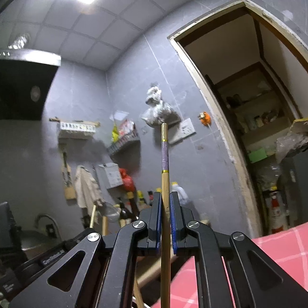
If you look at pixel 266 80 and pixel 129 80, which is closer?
pixel 129 80

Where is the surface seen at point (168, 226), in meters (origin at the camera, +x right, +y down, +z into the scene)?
(0.010, 0.053, 0.098)

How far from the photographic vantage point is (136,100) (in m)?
1.037

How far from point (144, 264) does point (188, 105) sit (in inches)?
30.92

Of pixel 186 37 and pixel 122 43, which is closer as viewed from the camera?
pixel 186 37

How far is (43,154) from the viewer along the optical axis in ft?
2.252

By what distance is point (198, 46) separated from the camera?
1.217 m

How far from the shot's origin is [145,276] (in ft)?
1.029

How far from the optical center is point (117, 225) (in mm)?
855

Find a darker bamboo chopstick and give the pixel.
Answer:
[164,180]

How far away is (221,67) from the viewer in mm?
1606

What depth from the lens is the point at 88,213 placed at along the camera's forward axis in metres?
0.740

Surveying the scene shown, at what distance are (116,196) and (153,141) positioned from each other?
0.455m

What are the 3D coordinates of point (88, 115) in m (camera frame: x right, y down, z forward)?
(-0.517, -0.302, 1.042)

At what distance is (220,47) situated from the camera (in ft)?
4.115

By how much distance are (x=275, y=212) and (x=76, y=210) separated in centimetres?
178.6

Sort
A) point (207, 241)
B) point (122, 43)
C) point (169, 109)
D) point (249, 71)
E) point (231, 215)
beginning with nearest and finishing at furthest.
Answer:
point (207, 241) < point (231, 215) < point (169, 109) < point (122, 43) < point (249, 71)

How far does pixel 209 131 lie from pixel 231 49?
1488 mm

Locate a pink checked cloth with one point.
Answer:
[295,260]
